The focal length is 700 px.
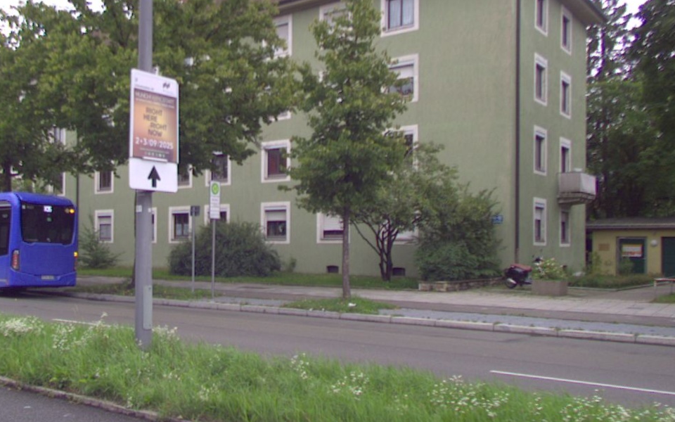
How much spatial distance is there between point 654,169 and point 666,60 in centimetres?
1531

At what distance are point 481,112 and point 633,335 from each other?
1598 centimetres

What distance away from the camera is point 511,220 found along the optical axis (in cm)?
2815

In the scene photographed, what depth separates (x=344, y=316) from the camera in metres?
17.2

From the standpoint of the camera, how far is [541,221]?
104ft

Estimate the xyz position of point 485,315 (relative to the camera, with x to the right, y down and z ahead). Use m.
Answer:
(3.41, 2.41, 17.43)

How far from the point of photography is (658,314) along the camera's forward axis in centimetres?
1740

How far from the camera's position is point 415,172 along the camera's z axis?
2522 centimetres

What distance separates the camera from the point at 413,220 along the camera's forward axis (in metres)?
24.1

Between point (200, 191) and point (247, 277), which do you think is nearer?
point (247, 277)

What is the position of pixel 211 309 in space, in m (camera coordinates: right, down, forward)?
(-3.51, 2.70, 19.35)

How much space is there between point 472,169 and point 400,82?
421 inches

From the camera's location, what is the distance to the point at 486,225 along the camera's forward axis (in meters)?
27.2

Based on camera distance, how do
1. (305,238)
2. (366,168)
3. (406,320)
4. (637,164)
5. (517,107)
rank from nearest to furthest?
(406,320) < (366,168) < (517,107) < (305,238) < (637,164)

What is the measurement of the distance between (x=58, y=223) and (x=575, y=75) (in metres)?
25.7

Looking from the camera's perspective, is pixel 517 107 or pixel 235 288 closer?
pixel 235 288

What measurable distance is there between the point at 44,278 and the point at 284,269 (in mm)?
14020

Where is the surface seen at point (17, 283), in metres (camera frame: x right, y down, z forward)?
(-9.77, 2.13, 20.16)

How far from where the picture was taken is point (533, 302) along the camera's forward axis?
2015 centimetres

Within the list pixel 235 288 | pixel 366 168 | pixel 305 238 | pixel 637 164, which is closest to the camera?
pixel 366 168

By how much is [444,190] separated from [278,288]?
655cm

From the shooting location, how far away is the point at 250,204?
113ft

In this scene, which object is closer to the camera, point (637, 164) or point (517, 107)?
point (517, 107)
